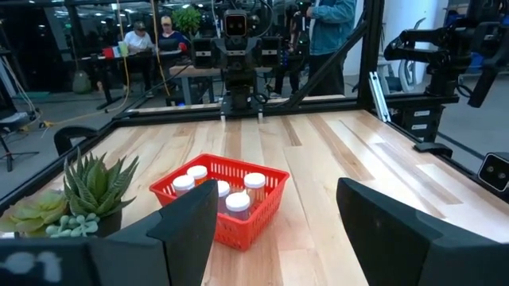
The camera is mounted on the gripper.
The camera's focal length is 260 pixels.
The gripper is lined up with the pill bottles at (238, 202) once it moves 3.1cm to the left and 10.0cm down.
In the pointing direction, the distance still to close between the jaws and the pill bottles at (238, 202) is 15.0cm.
